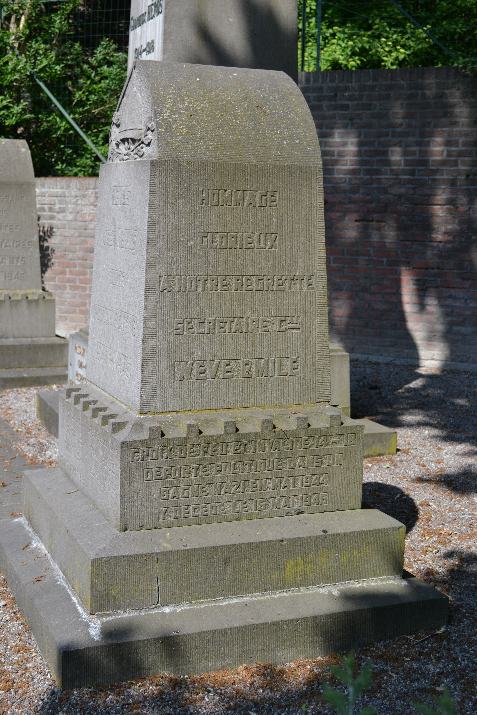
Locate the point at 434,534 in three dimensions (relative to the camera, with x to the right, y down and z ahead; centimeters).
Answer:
(117, 106, 444)

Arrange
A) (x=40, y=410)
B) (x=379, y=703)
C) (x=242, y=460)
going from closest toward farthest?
(x=379, y=703)
(x=242, y=460)
(x=40, y=410)

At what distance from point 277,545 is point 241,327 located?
98 centimetres

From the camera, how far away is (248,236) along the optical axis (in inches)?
132

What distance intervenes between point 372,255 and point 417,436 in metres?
3.48

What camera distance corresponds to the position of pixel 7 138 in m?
12.4

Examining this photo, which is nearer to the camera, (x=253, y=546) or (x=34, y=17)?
(x=253, y=546)

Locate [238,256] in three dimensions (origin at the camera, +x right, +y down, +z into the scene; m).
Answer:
(0.00, -0.45, 3.34)

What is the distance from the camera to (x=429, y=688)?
2857 mm

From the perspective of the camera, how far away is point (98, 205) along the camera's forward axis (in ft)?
12.9

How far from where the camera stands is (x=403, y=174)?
9.09 m

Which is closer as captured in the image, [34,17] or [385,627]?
[385,627]

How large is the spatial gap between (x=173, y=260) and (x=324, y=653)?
70.3 inches

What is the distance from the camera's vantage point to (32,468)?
4.94 metres

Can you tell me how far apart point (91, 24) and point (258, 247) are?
12.9 metres

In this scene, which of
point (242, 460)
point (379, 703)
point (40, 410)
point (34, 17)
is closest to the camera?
point (379, 703)

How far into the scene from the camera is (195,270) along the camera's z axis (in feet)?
10.7

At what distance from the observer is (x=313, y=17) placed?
595 inches

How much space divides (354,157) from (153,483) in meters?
7.12

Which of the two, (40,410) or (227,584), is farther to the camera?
(40,410)

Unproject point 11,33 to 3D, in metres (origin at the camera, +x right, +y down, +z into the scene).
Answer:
(-3.96, -5.66, 12.98)

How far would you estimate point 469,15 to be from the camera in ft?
45.6

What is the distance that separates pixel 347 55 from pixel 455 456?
10.4 meters
